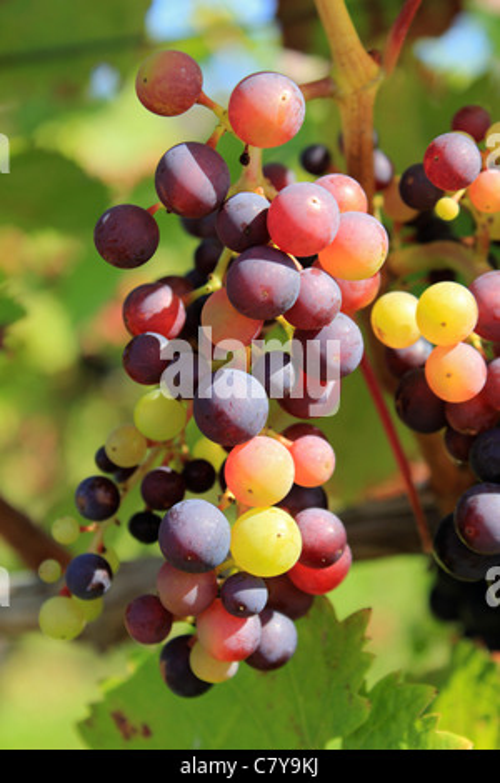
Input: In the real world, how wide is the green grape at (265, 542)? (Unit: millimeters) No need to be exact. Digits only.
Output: 14
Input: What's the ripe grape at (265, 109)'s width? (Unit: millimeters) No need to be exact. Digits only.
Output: 16
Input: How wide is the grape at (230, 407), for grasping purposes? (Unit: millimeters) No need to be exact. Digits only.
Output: 15
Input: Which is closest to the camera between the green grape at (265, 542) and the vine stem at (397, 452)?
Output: green grape
